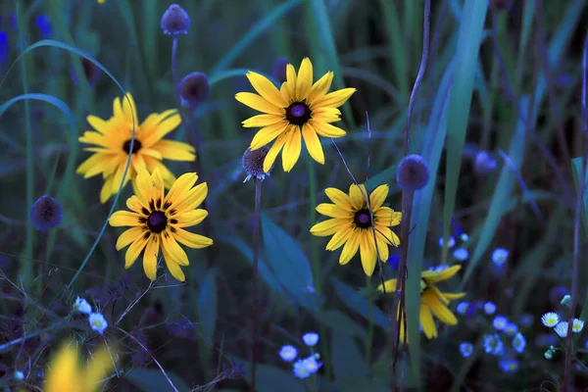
The green leaf @ (288, 262) — depth?

~0.548 metres

Let me know the depth of the yellow petal @ (259, 103).

~0.475 metres

Give the depth of the yellow flower @ (141, 148) relative to the camera.

~0.558 metres

Estimate the distance from the camera to the black-eyed susan flower @ (294, 114).

~0.475 metres

Does pixel (493, 332) appear deeper in the image than pixel (300, 89)? Answer yes or no.

yes

